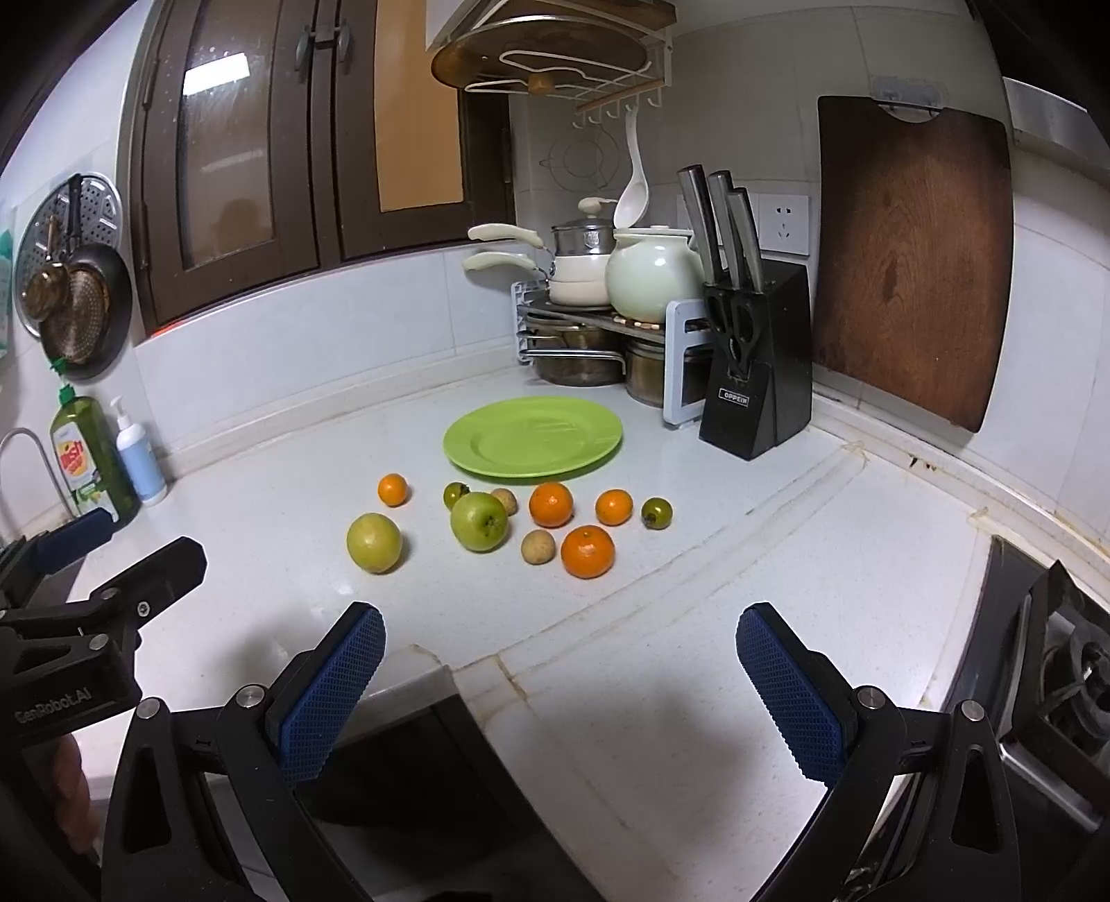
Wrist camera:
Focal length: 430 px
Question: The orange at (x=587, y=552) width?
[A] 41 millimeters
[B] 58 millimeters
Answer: A

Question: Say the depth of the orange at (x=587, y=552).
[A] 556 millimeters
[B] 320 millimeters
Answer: B

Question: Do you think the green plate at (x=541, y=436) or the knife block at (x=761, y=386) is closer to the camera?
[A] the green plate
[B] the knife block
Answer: B

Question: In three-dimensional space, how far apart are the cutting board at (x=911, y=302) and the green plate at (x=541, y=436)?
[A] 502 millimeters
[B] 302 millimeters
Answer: A

